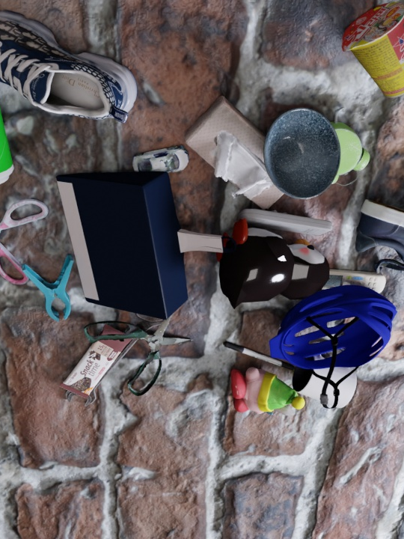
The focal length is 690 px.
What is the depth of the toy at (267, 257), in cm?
115.3
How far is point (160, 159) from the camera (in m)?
1.075
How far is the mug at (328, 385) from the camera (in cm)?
131.1
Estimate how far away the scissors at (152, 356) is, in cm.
123.6
